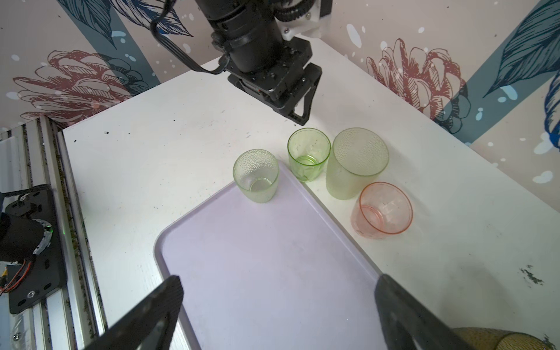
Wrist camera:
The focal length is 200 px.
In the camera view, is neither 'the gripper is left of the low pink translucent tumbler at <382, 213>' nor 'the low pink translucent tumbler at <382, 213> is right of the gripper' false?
Yes
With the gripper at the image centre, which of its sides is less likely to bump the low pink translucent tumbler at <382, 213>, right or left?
Left
